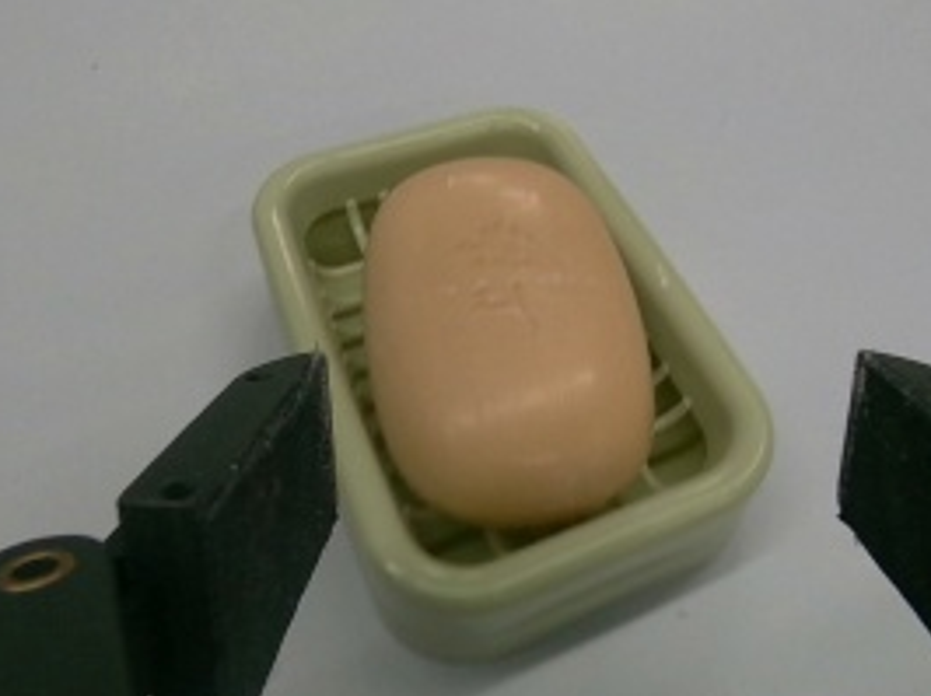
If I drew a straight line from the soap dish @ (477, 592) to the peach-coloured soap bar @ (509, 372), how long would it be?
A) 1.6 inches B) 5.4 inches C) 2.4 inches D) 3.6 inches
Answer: A
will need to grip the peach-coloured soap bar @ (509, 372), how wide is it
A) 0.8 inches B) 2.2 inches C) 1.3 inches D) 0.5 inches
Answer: B
